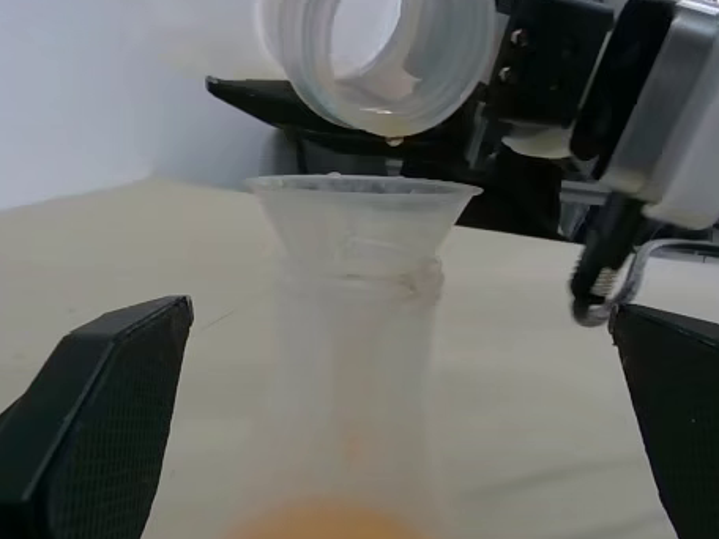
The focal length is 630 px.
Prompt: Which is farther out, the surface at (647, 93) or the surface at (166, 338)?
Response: Probably the surface at (647, 93).

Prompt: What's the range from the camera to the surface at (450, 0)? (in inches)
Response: Looks like 6.5 inches.

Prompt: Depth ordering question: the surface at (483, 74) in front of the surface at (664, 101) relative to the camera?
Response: No.

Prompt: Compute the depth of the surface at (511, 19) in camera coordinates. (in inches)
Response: Roughly 6.3 inches from the viewpoint.

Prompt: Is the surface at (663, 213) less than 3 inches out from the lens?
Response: No.

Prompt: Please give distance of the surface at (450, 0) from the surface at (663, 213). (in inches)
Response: roughly 3.1 inches

